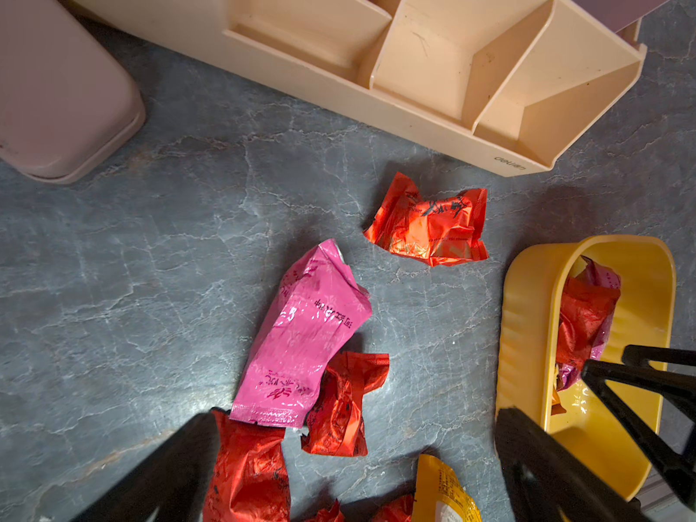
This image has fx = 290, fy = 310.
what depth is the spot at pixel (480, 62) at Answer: 8.0 inches.
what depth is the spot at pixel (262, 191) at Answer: 8.1 inches.
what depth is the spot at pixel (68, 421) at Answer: 7.3 inches.
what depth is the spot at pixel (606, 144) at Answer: 12.3 inches.
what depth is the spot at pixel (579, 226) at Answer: 12.3 inches.
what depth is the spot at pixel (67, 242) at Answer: 6.9 inches.
